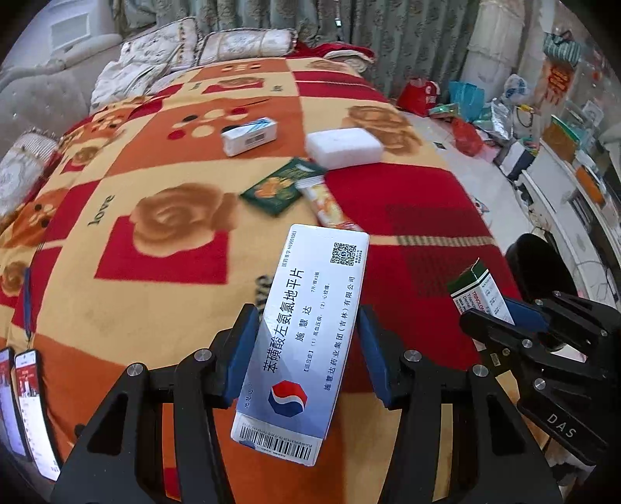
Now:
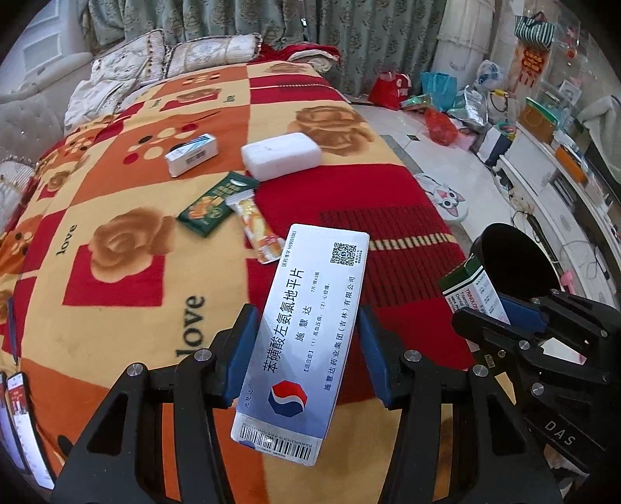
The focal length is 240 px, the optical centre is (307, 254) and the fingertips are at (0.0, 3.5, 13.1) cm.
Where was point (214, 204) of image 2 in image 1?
[282, 186]
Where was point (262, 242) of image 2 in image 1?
[338, 227]
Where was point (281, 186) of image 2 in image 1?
[347, 177]
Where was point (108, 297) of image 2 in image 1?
[156, 271]
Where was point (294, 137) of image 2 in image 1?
[356, 131]
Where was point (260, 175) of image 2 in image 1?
[327, 163]
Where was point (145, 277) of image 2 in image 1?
[205, 253]
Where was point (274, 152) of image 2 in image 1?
[341, 143]
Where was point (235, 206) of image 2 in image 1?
[306, 189]
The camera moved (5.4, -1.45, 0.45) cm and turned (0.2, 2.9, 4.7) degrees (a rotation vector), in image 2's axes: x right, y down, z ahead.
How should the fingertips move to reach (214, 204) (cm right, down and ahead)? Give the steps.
Same point in image 1: (282, 186)
Lens distortion: too large to triangulate
Depth ≈ 23.4 cm
Right of the camera ≈ -9.7 cm
Down from the camera ≈ -5.2 cm
From the fingertips = (right, down, depth) - fingertips = (-9.7, -5.2, 23.4) - (0.0, 3.5, 13.1) = (-9.7, -8.7, 10.3) cm
Between the fingers? no
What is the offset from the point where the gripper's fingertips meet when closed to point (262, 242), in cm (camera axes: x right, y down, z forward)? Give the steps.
Same point in image 1: (338, 227)
Lens distortion: small
With the camera's turn undone = (338, 227) rotated by (-0.2, -2.9, -4.7) degrees = (323, 226)
Shift in x = 323 - 262 = 61 px
Pixels from centre = 323 - 307 = 16 px
Depth = (focal length · move right - pixels from centre · move ahead) / shift = (240 · 5.4 - 16 · 0.45) / 61 = (1296 - 7.2) / 61 = 1288.8 / 61 = 21.1 cm
Right of the camera = (x - centre x) · depth / focal length = (262 - 307) · 21.1 / 240 = -4.0 cm
Down from the camera = (y - centre y) · depth / focal length = (242 - 254) · 21.1 / 240 = -1.1 cm
From the fingertips = (right, down, depth) - fingertips = (-4.0, -1.1, 21.1) - (0.0, 3.5, 13.1) = (-4.0, -4.6, 8.0) cm
Between the fingers? no
